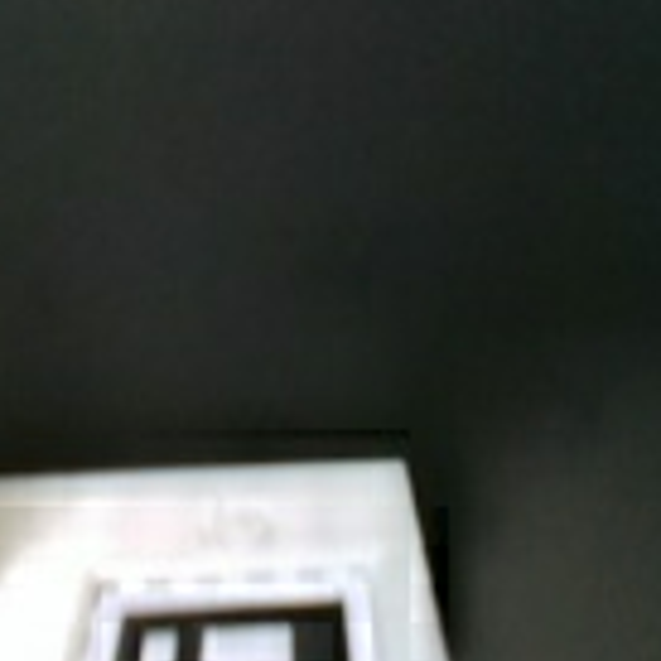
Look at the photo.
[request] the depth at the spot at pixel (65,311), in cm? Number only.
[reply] 9
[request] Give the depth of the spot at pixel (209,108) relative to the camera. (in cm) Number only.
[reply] 8
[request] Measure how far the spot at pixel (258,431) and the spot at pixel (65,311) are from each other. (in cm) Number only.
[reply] 2
